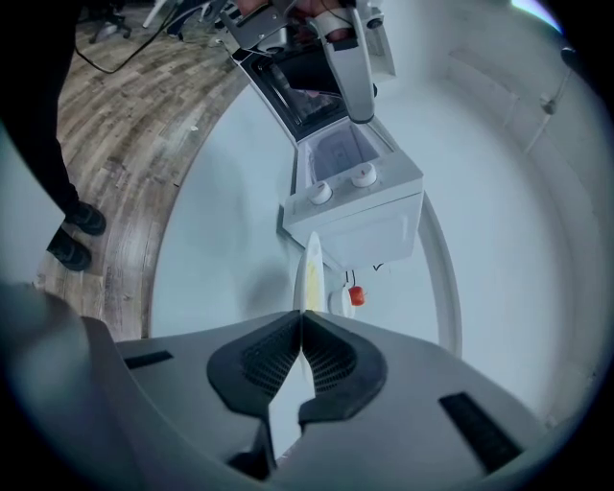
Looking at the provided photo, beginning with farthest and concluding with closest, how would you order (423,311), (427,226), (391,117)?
(391,117), (427,226), (423,311)

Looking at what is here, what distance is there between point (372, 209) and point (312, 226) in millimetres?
104

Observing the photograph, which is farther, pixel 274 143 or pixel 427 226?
pixel 427 226

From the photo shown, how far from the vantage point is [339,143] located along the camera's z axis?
19.55 inches

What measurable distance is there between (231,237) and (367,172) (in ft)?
0.692

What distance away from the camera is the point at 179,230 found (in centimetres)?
12.4

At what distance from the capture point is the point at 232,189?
202 millimetres

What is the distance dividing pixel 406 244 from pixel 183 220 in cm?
41.2

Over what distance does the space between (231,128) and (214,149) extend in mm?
86

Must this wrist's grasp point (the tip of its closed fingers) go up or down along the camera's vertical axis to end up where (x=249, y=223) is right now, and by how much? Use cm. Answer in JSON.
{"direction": "up", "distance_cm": 8.1}

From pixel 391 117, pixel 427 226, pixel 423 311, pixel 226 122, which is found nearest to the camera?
pixel 226 122

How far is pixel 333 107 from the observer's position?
383 millimetres

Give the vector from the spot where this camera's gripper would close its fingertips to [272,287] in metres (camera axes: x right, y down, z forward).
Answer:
(-0.045, 0.021, 0.121)

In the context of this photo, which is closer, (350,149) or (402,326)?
(350,149)

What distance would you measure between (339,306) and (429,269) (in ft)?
3.866

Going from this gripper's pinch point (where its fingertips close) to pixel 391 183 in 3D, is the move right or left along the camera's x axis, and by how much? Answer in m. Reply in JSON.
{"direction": "right", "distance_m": 0.127}

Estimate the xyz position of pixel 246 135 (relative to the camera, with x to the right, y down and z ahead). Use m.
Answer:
(-0.126, -0.227, 0.258)

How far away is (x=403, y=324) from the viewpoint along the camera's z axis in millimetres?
1019

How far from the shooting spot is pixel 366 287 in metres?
1.255

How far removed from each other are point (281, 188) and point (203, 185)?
199 mm

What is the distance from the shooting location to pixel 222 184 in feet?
0.612

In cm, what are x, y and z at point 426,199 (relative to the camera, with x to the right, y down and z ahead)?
(108.8, -37.6, 105.6)

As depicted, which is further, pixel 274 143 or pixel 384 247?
pixel 274 143

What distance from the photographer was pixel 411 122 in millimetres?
1178

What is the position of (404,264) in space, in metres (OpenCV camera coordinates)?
(0.880, 0.199, 1.137)

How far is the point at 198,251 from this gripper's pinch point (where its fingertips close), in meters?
0.122

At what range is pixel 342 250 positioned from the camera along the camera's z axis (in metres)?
0.330
